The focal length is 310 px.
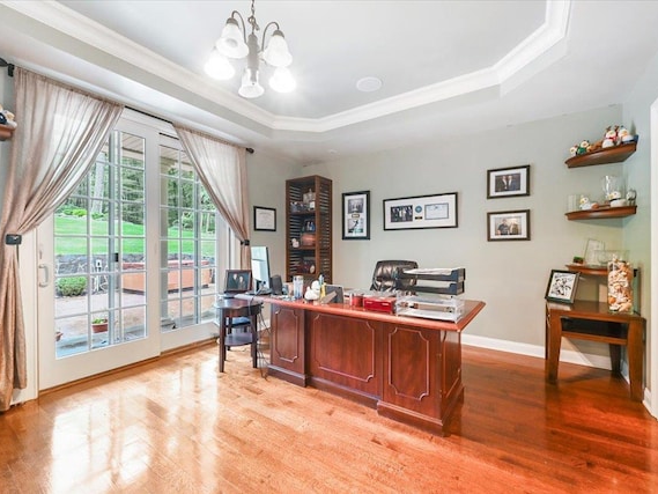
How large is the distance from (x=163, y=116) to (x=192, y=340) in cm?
253

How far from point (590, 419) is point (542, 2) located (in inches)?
110

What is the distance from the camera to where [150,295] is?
324 cm

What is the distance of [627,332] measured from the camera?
7.94 feet

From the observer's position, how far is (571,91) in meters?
2.63

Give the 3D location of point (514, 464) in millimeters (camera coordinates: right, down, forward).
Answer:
(1028, 1207, 1693)

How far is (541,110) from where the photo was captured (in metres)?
3.00

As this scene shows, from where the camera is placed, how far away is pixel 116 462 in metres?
1.74

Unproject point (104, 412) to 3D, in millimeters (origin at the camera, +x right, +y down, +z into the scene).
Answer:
(-1643, 1212, 2252)

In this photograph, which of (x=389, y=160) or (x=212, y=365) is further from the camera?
(x=389, y=160)

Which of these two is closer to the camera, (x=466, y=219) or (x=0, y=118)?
(x=0, y=118)

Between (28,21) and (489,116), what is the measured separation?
3.77 meters

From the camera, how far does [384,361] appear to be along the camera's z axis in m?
2.19

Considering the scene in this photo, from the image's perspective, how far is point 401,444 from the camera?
1.88 meters

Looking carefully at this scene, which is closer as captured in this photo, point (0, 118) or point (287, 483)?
point (287, 483)

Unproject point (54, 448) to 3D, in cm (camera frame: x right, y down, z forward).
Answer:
(-166, 122, 186)

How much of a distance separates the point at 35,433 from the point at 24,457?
10.8 inches

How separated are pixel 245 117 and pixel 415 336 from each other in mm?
2931

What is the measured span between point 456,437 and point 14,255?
3364 millimetres

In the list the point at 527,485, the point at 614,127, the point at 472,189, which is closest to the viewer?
the point at 527,485

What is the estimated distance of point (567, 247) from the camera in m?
3.14

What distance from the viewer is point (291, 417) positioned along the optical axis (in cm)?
218

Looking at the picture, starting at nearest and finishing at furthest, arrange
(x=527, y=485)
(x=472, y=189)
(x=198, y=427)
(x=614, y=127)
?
1. (x=527, y=485)
2. (x=198, y=427)
3. (x=614, y=127)
4. (x=472, y=189)
